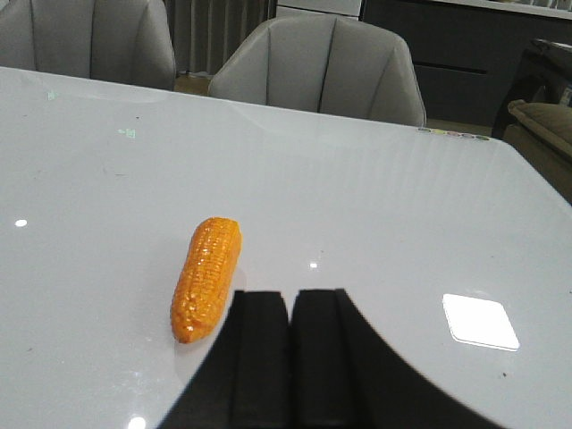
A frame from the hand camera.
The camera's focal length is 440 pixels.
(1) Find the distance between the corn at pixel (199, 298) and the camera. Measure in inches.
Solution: about 12.6 inches
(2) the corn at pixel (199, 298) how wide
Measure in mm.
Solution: about 38 millimeters
